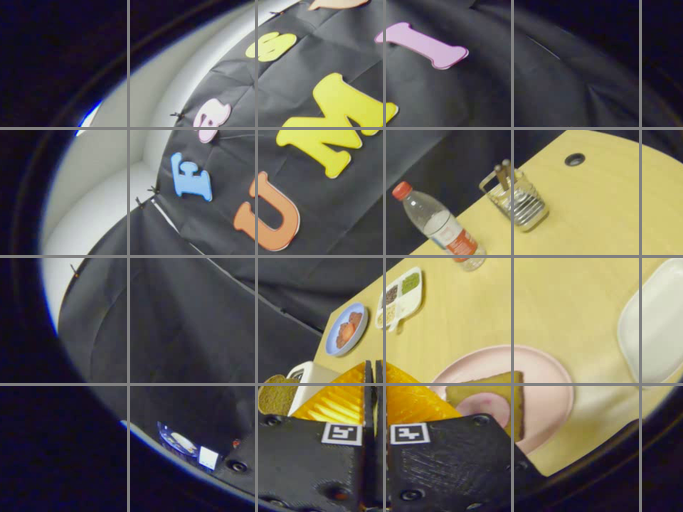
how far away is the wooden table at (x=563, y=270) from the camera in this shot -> 214 millimeters.
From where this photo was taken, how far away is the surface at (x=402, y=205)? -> 754 millimeters.
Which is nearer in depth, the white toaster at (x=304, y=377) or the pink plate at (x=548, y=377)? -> The pink plate.
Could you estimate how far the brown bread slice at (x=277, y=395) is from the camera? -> 278 millimeters.
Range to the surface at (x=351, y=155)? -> 709 millimeters.
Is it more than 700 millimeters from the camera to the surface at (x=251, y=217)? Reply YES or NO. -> YES.
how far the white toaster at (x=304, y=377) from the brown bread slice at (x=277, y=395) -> 60 millimeters.
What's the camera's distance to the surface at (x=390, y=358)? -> 437 millimeters.
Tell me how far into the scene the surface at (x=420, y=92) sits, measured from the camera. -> 503 millimeters.
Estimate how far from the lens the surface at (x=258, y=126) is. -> 710 millimeters.
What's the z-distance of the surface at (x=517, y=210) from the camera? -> 320 millimeters.
